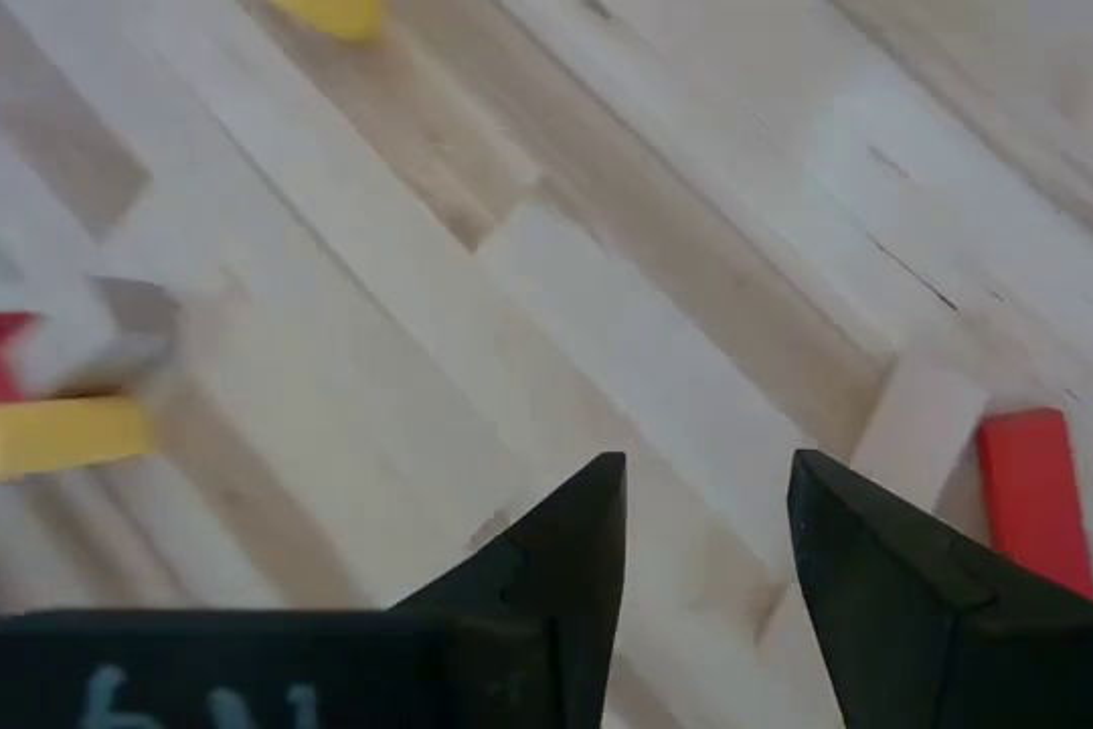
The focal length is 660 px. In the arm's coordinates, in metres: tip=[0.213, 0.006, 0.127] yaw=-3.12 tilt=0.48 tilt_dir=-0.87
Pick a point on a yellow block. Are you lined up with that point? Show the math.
Yellow block: pixel (53, 434)
Going straight down, the gripper lands at: (790, 426)
Gap right in the image ≈ -0.294 m
Gap up in the image ≈ -0.007 m
Image right, in the arm's axes = (cos(yaw), sin(yaw)) = (cos(-3.12), sin(-3.12)) = (-1.000, -0.022)
Image up, in the arm's axes = (-sin(yaw), cos(yaw)) = (0.022, -1.000)
Move = gap right × image right + gap up × image up = -0.294 × (-1.000, -0.022) + (-0.007) × (0.022, -1.000) = (0.294, 0.013) m
Target = tip + move = (0.213, 0.006) + (0.294, 0.013) = (0.507, 0.019) m
Distance to move = √(0.294² + 0.013²) = 0.294 m
Lined up (within 0.02 m)? 0.294 ≥ 0.02, so no
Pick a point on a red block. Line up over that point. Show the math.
Red block: pixel (1025, 442)
Going straight down, the gripper lands at: (790, 426)
Gap right in the image ≈ 0.073 m
Gap up in the image ≈ -0.003 m
Image right, in the arm's axes = (cos(yaw), sin(yaw)) = (cos(-3.12), sin(-3.12)) = (-1.000, -0.022)
Image up, in the arm's axes = (-sin(yaw), cos(yaw)) = (0.022, -1.000)
Move = gap right × image right + gap up × image up = 0.073 × (-1.000, -0.022) + (-0.003) × (0.022, -1.000) = (-0.073, 0.001) m
Target = tip + move = (0.213, 0.006) + (-0.073, 0.001) = (0.140, 0.007) m
Distance to move = √((-0.073)² + 0.001²) = 0.073 m
Already lined up (within 0.02 m)? 0.073 ≥ 0.02, so no
